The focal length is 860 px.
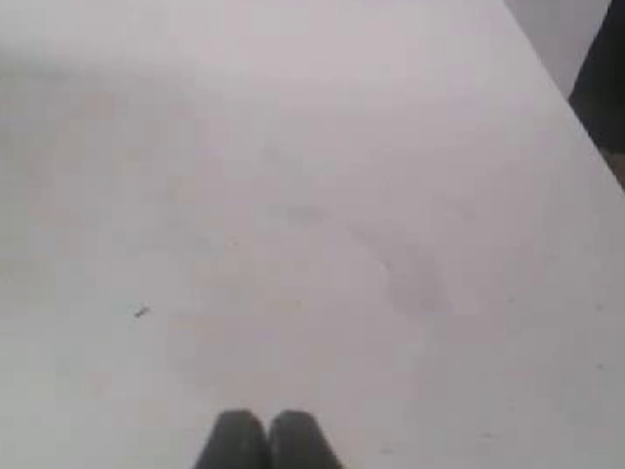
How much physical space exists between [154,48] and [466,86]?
200 millimetres

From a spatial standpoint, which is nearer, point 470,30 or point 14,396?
point 14,396

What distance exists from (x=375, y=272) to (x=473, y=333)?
51 millimetres

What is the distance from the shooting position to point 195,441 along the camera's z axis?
0.973ft

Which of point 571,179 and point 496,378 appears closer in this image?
point 496,378

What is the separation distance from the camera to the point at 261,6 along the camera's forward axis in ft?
1.956

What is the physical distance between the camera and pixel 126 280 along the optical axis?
0.353 meters

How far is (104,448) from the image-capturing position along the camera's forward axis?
28.6 centimetres

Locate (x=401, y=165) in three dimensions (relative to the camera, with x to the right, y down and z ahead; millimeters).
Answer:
(51, -37, 471)

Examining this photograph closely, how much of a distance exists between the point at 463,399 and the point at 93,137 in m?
0.222

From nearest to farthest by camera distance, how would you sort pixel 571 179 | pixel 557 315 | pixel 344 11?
pixel 557 315 → pixel 571 179 → pixel 344 11

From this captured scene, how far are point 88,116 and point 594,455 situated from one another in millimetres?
288

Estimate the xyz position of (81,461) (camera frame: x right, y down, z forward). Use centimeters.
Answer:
(-7.5, 7.5, 28.1)

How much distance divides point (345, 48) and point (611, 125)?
122.0 cm

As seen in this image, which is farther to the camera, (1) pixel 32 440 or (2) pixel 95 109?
(2) pixel 95 109

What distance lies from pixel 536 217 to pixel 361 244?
4.16 inches

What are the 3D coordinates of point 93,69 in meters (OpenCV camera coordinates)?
(-0.121, -0.093, 0.483)

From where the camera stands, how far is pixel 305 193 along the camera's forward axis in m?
0.431

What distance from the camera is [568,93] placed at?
0.834m

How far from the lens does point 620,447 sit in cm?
33.8

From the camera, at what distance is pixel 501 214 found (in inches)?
17.86

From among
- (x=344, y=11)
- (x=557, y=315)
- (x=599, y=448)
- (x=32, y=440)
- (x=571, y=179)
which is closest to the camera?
(x=32, y=440)

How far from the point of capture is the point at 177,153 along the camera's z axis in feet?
1.426
